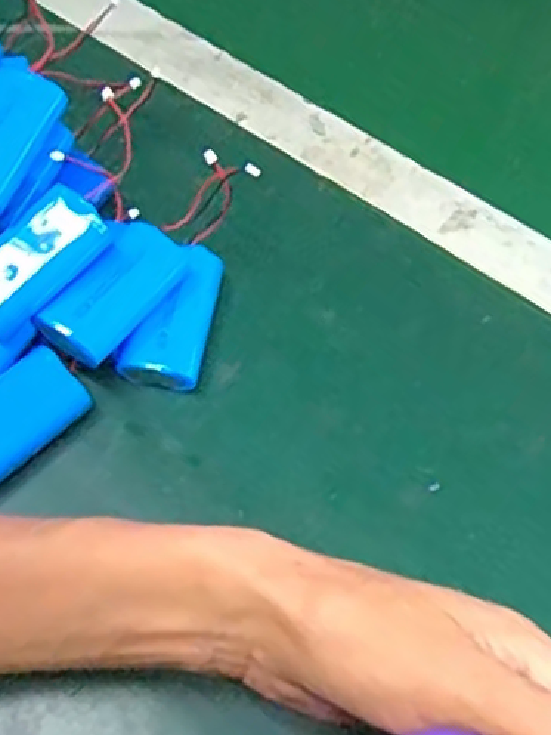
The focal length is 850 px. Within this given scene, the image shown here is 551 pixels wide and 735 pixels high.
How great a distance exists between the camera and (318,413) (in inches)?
15.24

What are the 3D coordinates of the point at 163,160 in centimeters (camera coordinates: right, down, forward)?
(-5.8, -10.6, 43.1)

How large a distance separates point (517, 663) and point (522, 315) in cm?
20.3

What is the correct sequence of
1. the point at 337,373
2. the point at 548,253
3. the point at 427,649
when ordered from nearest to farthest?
the point at 427,649, the point at 337,373, the point at 548,253

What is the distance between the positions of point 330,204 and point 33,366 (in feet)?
0.573

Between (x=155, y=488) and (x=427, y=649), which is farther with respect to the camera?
(x=155, y=488)

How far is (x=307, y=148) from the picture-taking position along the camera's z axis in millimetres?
454

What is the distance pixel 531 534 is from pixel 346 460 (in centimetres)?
8.3

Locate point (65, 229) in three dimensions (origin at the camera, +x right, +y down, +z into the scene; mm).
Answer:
(-90, -59, 357)

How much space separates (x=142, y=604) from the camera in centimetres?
26.5

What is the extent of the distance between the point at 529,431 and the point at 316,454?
0.096 m

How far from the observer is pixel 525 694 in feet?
0.764

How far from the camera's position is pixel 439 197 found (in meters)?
0.449

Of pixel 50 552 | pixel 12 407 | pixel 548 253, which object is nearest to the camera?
pixel 50 552

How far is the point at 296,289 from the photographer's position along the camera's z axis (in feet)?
1.353

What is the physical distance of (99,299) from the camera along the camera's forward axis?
14.31 inches

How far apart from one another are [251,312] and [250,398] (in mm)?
44

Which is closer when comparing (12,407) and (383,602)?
(383,602)

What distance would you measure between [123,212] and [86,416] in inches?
4.16

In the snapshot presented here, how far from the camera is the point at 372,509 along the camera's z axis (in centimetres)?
37.2

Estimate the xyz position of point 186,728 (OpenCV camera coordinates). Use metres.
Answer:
(-0.034, 0.137, 0.323)

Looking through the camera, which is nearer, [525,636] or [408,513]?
[525,636]

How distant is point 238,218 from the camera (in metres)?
0.424
